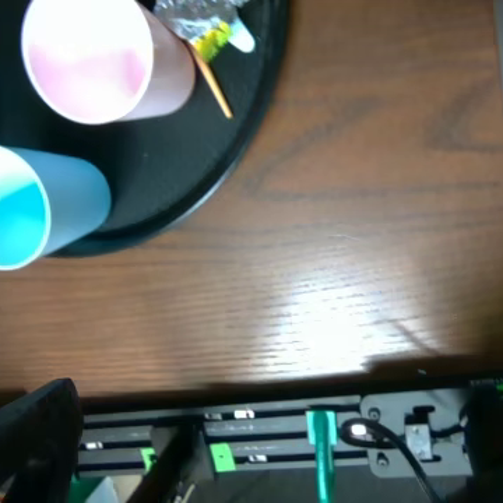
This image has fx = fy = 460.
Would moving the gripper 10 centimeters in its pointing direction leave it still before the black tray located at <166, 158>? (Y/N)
Y
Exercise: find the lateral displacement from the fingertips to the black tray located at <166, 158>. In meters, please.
left 0.108
